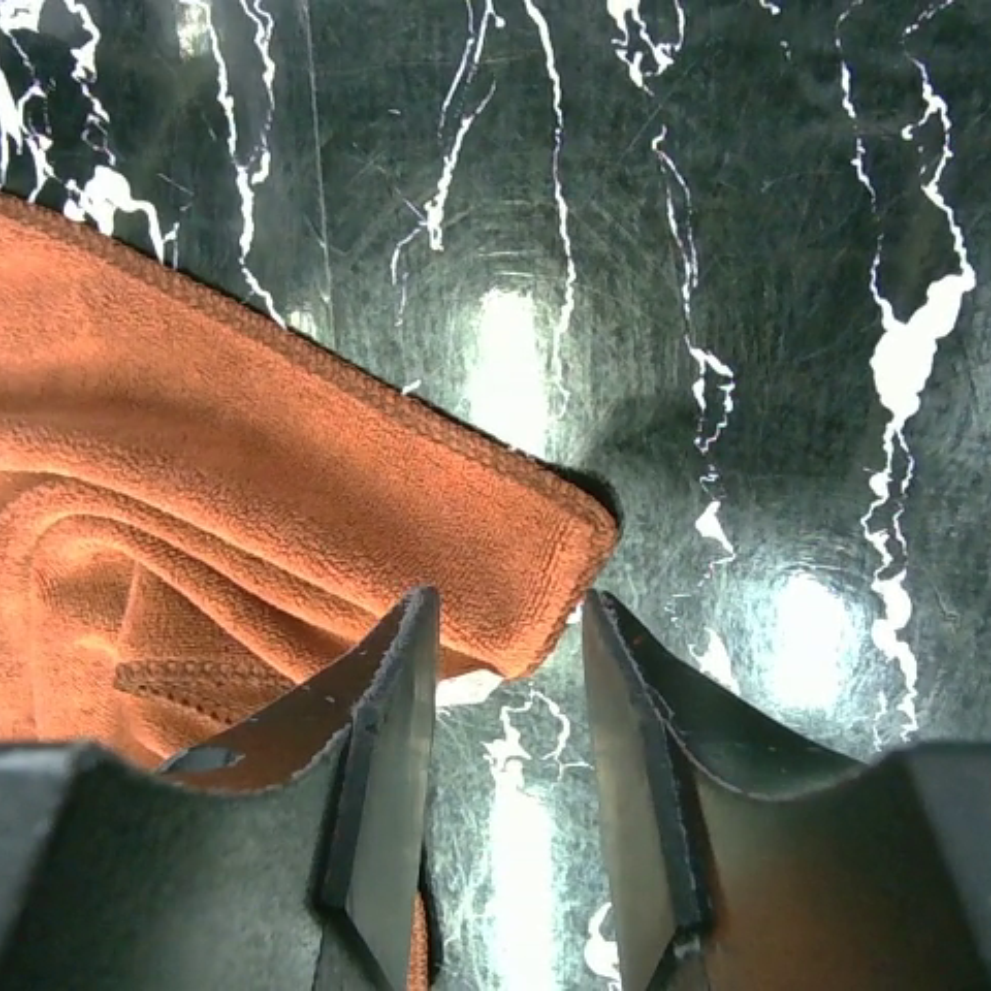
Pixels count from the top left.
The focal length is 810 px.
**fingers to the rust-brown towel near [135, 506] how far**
10.9 centimeters

